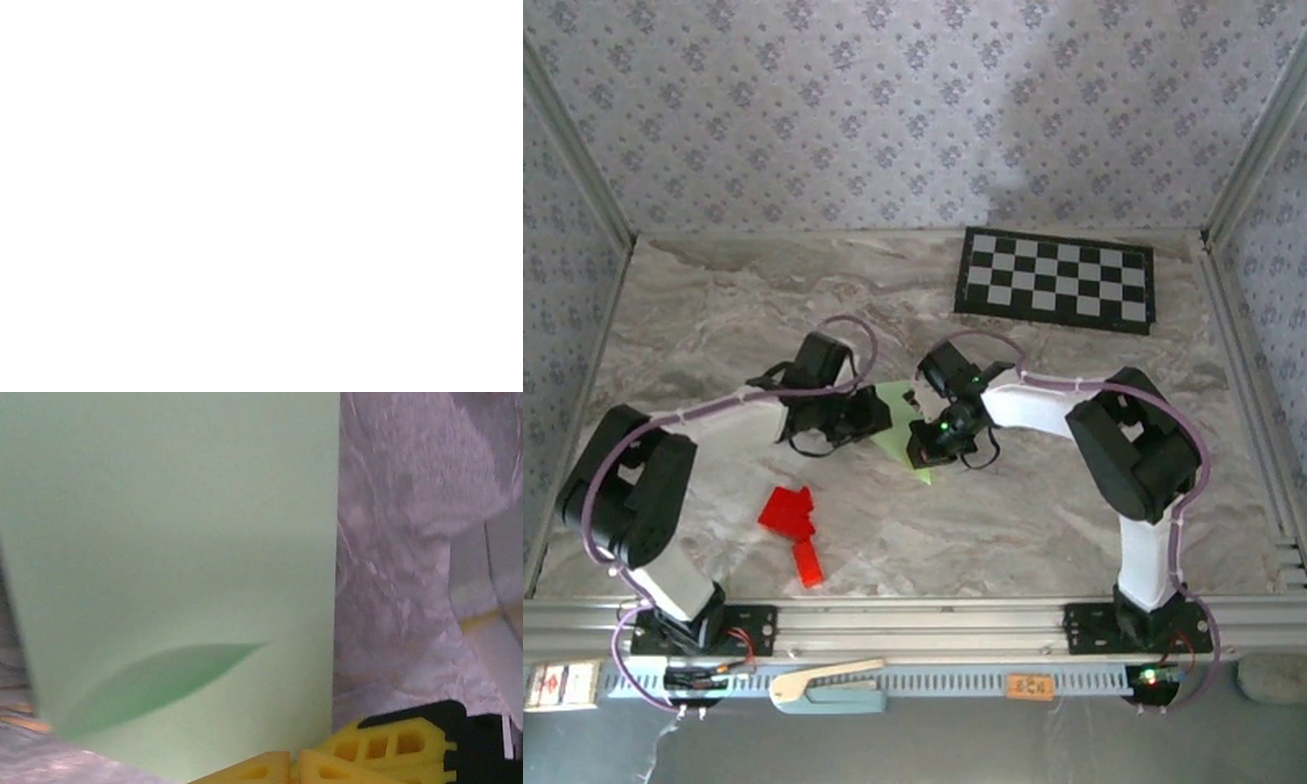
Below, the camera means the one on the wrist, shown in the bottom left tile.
- Depth reading at the paper at pixel 167,504?
- 12.0 cm
- Quick one: the point at 157,455 or the point at 278,606, which is farther out from the camera?
- the point at 278,606
- How far do you reckon the point at 278,606 is from the paper at pixel 167,504?
- 4.9 cm
